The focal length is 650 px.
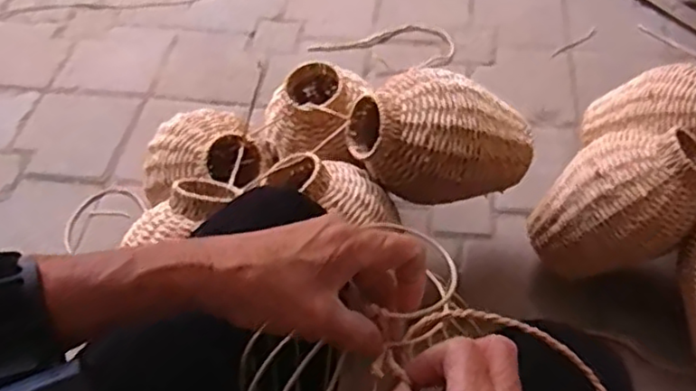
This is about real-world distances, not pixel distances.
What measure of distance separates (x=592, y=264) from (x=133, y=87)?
2.983 feet

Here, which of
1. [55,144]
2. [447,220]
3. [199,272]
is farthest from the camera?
[55,144]

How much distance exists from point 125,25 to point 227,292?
1.23 metres

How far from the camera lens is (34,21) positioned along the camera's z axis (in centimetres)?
144.4

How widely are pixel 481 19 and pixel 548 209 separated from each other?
0.61 meters

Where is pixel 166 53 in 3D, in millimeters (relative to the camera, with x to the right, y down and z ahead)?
(-368, -292, 1348)

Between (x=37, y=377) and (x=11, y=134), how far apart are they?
1.07m

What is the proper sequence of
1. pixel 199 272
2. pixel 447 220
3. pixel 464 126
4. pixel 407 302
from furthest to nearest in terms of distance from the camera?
1. pixel 447 220
2. pixel 464 126
3. pixel 407 302
4. pixel 199 272

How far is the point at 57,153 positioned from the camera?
120.8 cm

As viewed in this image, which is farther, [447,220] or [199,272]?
[447,220]

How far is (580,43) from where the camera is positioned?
130.6cm

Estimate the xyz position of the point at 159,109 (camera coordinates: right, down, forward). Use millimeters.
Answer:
(-354, -164, 1254)

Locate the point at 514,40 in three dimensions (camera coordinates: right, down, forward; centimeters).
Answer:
(35.5, -32.9, 133.1)

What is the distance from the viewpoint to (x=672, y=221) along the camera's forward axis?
2.649ft

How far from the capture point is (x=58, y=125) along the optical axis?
124.2 centimetres

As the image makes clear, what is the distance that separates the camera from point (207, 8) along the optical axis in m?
1.43

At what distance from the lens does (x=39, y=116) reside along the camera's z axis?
49.43 inches

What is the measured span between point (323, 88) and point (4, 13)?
848 mm

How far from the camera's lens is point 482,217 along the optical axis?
106.6 cm

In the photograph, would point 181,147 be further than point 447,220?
No

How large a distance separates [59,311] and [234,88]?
102.5cm

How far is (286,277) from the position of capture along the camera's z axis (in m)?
0.34
